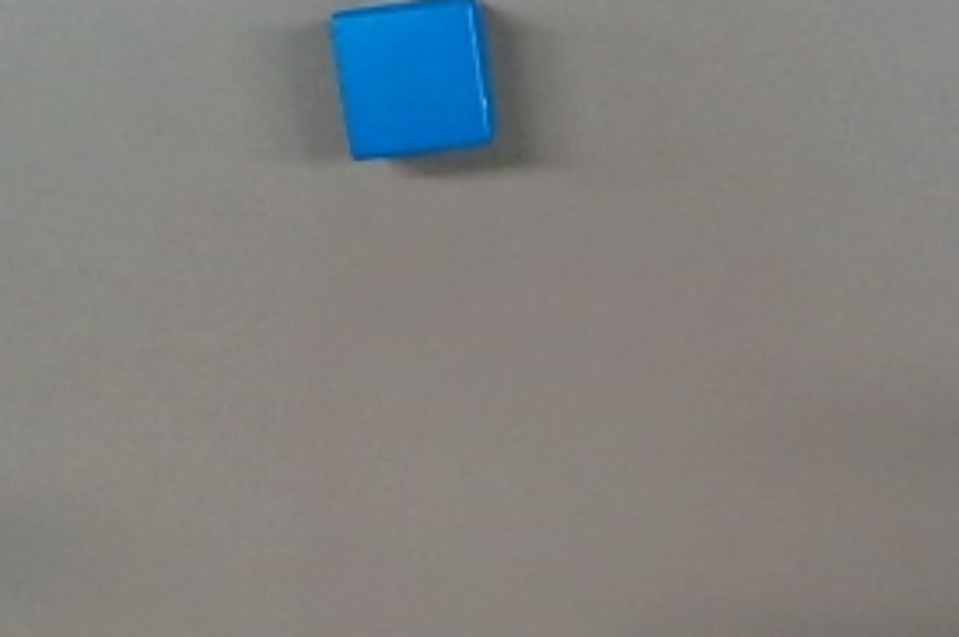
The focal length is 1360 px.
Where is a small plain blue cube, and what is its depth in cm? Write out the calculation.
Location: (407, 57)
Edge pixels: (404, 1), (426, 153)
Apparent size = sqrt((426 - 404)**2 + (153 - 1)**2) = 154 px
Physical size ~ 5.0 cm
Distance from the camera = focal length * physical size / apparent size = 1360 * 5.0 / 154 = 44.2 cm
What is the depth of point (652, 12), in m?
0.496
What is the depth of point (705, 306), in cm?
53.1
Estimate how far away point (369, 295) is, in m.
0.532
